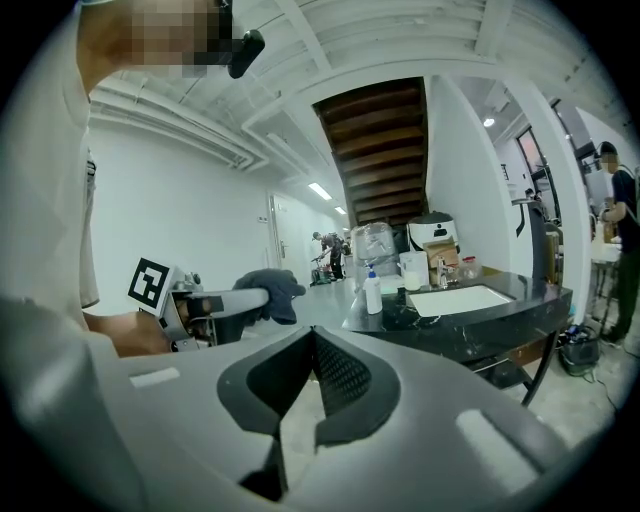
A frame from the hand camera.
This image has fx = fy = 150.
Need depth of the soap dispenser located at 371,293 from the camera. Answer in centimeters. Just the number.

57.1

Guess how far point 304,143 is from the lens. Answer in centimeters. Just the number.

204.0

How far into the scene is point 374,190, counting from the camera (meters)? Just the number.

2.273

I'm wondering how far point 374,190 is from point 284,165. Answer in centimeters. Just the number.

161.0

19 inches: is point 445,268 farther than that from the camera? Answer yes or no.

Yes.

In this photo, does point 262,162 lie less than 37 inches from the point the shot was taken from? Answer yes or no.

No.

